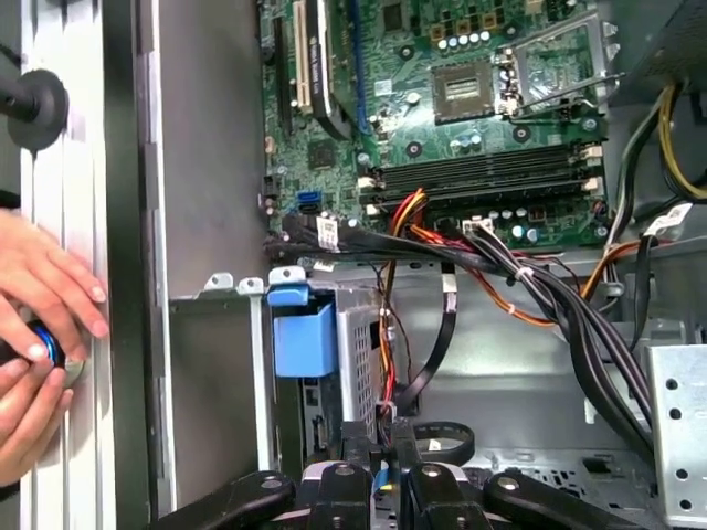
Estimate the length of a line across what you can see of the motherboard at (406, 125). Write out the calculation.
Actual span ~ 24.9 cm
Endpoints: (265, 125), (605, 125)
Apparent span = 605 - 265 = 340 px
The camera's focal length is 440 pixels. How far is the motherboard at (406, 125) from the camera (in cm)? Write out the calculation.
Depth = focal length * actual span / apparent span = 440 * 24.9 / 340 = 32.2 cm
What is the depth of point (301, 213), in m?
0.340
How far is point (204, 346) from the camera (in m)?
0.261
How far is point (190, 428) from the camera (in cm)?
23.7
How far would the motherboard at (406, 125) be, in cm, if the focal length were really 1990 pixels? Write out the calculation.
Depth = focal length * actual span / apparent span = 1990 * 24.9 / 340 = 145.7 cm
